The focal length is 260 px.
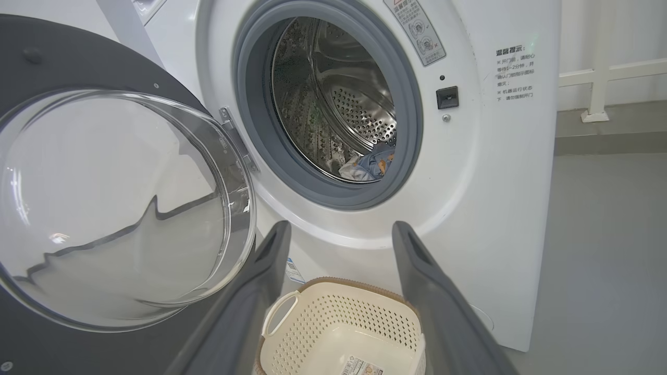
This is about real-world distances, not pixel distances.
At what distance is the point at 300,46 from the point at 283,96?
0.136 m

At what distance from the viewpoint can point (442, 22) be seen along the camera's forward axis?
0.720 feet

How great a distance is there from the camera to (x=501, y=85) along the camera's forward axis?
0.216m

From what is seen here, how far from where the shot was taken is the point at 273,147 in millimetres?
452

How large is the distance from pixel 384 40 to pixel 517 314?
40.3 cm

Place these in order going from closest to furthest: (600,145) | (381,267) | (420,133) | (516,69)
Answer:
(516,69) → (420,133) → (381,267) → (600,145)

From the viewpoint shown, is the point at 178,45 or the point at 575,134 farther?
the point at 575,134

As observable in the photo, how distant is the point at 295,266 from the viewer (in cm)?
61.9

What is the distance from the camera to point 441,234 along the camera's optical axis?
1.127 ft

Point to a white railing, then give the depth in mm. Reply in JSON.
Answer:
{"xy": [600, 67], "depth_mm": 666}

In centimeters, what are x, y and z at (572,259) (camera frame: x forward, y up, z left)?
(51.0, -15.4, -49.3)

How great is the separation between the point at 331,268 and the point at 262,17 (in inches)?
17.71

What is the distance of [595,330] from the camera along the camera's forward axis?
1.305 ft

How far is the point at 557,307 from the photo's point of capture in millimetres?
449

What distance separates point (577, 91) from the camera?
0.749m

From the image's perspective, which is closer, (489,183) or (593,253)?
(489,183)

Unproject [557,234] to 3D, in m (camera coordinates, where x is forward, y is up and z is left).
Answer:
(0.565, -0.113, -0.509)

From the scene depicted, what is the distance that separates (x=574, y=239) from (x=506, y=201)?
446mm

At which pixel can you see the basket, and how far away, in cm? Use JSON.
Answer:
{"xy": [334, 322], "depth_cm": 54.7}
